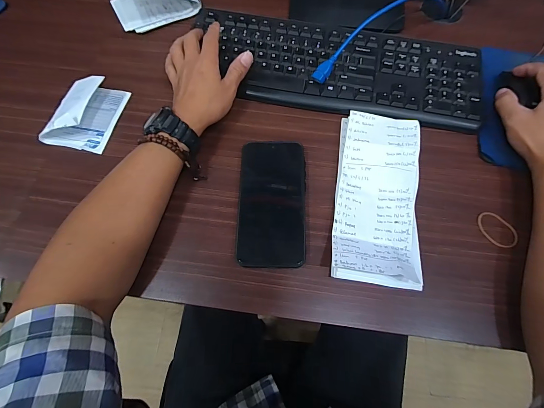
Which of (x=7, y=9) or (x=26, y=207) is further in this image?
(x=7, y=9)

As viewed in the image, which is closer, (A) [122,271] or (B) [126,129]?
(A) [122,271]

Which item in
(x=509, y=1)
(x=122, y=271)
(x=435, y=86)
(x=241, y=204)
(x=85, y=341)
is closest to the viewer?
(x=85, y=341)

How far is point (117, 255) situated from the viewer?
11.34 inches

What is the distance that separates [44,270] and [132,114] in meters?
0.249

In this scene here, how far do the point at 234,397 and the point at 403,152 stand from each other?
0.460 metres

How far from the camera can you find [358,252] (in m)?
0.312

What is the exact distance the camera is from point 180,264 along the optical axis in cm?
33.4

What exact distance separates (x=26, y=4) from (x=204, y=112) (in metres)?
0.459

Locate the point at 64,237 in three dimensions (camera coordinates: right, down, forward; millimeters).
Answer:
(-196, 32, 270)

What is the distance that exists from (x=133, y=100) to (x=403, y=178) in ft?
1.295

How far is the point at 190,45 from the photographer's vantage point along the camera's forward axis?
15.34 inches

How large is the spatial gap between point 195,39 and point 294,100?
0.160 m

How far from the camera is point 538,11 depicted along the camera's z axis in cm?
44.6

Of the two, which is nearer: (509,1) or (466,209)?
(466,209)

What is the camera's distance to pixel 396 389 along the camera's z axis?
0.487m

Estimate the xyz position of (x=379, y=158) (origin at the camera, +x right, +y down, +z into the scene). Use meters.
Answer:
(0.135, -0.057, 0.359)

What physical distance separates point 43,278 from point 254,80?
0.342 m

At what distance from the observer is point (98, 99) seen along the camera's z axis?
0.420 metres

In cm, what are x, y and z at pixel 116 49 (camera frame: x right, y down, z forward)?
(-24.0, -23.7, 44.0)

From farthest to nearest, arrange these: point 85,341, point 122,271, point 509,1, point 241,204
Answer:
point 509,1 > point 241,204 > point 122,271 > point 85,341

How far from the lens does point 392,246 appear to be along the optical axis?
32.8cm

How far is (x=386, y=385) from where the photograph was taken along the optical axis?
0.480 m
